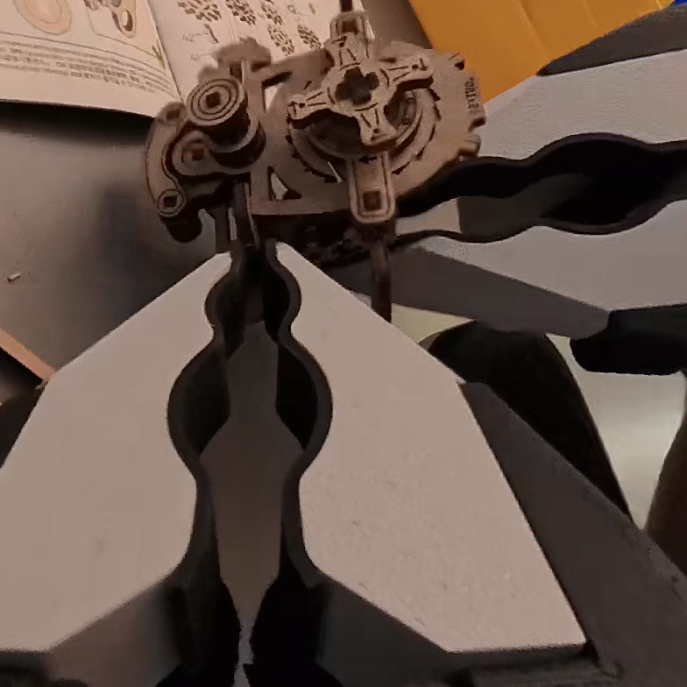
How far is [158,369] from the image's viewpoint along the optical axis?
97 millimetres

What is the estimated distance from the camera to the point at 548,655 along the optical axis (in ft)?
0.22

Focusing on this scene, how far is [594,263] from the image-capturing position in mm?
164

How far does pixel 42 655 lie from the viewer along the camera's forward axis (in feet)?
0.20

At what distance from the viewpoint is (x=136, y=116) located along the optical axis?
180 mm

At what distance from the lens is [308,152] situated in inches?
5.72

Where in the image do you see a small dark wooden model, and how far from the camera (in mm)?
(330, 132), 144 mm

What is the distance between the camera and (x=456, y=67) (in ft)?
0.51
